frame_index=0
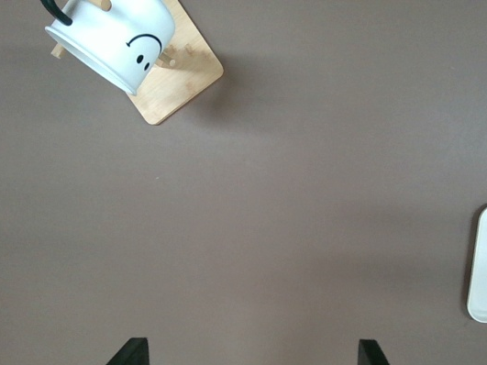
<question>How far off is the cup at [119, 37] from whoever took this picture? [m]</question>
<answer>0.323</answer>
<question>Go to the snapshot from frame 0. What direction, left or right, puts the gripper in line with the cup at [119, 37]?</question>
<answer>left</answer>
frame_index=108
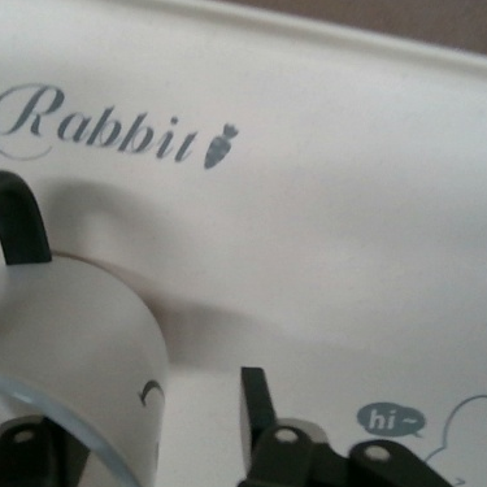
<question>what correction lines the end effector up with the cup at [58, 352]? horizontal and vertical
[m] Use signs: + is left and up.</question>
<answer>+0.023, +0.034</answer>
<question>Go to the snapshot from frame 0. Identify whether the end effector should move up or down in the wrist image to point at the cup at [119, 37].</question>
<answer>up</answer>
